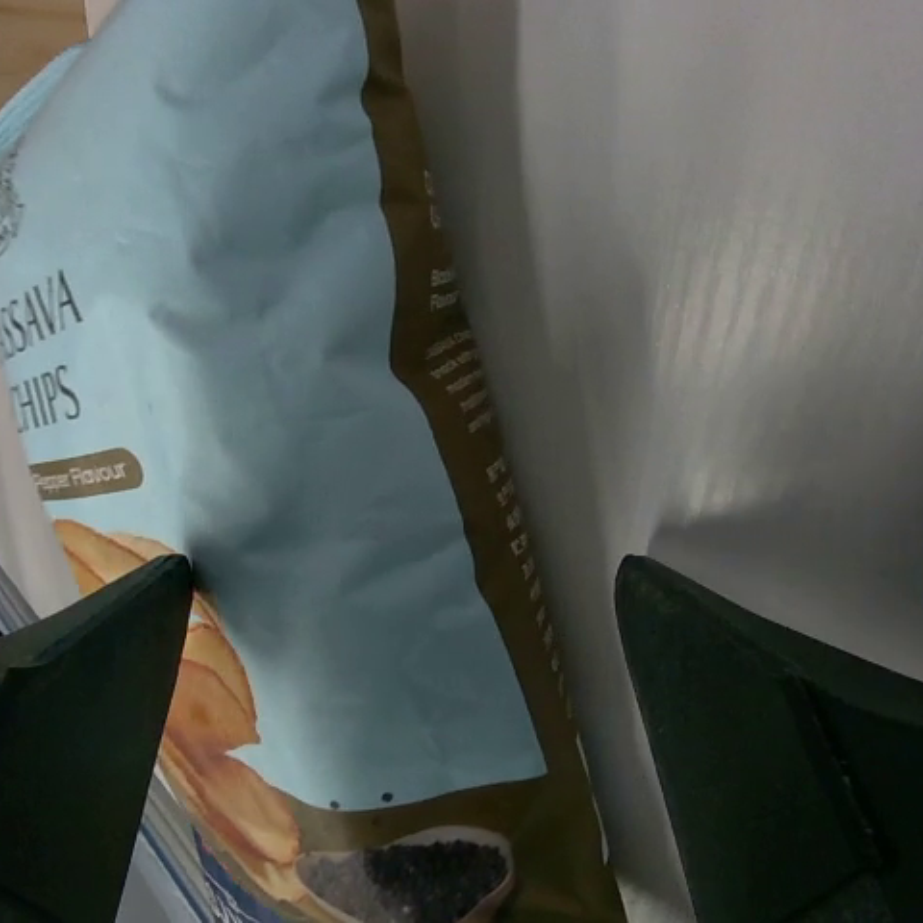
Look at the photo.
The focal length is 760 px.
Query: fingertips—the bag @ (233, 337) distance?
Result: about 0.055 m
